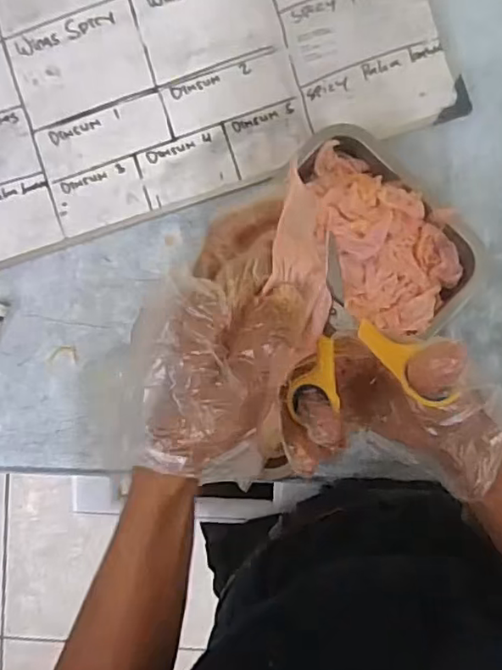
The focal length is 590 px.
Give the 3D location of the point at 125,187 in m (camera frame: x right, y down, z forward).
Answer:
(-0.130, -0.154, 0.625)

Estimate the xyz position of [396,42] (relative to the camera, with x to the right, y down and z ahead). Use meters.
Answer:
(0.148, -0.297, 0.594)

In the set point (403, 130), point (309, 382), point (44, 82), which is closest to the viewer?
point (309, 382)

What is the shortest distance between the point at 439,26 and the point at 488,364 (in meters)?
0.345

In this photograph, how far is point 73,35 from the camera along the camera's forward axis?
2.091 feet

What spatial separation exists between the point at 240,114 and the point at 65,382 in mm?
336

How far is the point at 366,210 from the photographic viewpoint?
1.728ft

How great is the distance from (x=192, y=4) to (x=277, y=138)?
6.75 inches

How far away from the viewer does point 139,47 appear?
629 millimetres

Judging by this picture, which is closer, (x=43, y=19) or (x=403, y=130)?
(x=403, y=130)

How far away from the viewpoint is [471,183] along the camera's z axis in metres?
0.587

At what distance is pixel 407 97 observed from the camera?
585mm

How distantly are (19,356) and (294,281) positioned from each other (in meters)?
0.431

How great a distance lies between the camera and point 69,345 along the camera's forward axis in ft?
2.096

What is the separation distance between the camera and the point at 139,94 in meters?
0.625

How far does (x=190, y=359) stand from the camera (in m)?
0.297

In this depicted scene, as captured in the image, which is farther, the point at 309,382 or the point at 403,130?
the point at 403,130

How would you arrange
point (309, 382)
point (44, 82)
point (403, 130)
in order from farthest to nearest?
point (44, 82) > point (403, 130) > point (309, 382)

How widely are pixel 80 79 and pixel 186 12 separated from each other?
0.132m

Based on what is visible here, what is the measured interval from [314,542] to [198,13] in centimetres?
53.5

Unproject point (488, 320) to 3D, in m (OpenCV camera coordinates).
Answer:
(0.240, -0.016, 0.582)

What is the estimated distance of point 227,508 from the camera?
0.632 meters
